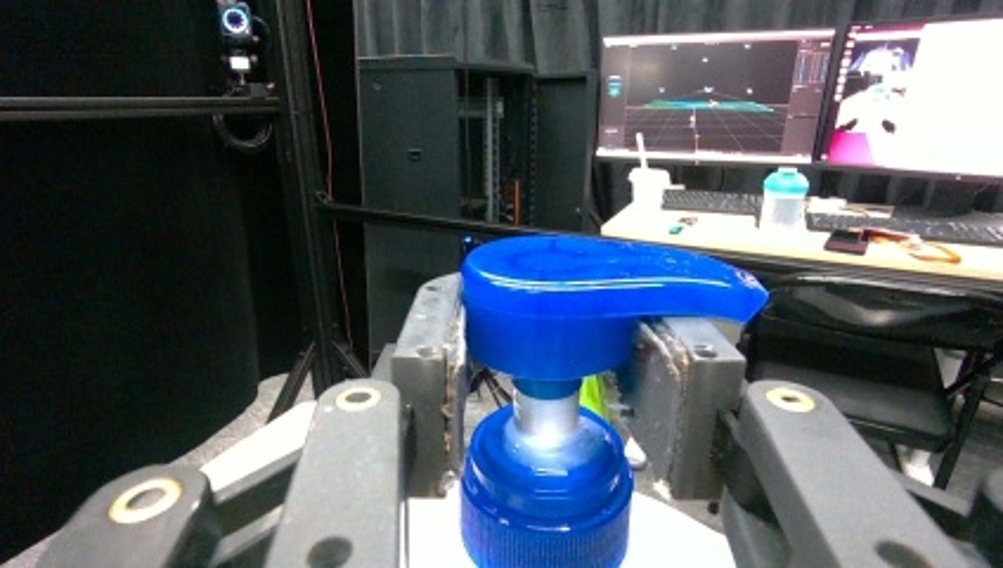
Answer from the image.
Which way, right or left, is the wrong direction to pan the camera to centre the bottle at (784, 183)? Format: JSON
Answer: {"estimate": "left"}
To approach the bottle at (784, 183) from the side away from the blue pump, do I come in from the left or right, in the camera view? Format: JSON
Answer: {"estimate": "right"}
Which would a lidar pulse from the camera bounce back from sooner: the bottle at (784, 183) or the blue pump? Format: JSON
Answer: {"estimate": "the blue pump"}
